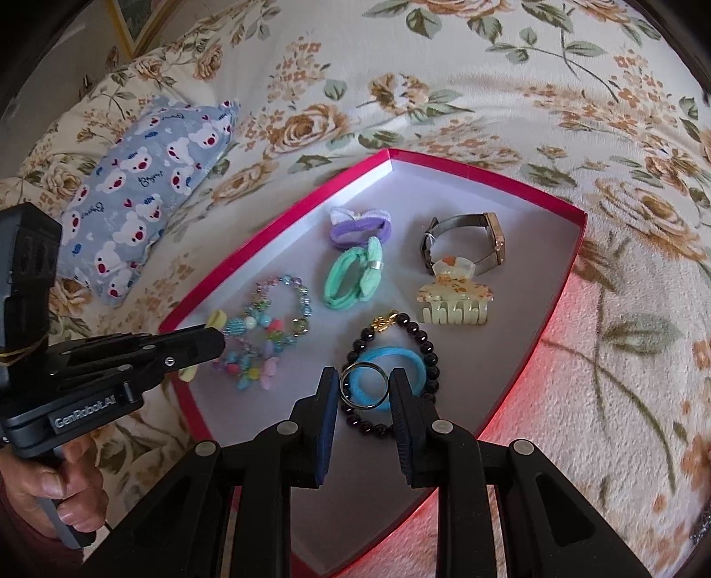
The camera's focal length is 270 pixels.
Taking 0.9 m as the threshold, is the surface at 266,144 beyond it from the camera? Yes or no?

no

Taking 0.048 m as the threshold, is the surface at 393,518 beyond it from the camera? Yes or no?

yes

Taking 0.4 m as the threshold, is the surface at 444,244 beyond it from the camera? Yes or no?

no

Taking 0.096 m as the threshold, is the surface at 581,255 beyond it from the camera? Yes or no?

yes

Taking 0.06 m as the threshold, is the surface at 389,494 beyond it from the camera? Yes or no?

yes

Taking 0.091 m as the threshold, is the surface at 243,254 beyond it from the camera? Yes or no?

yes

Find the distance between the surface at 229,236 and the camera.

0.315 m

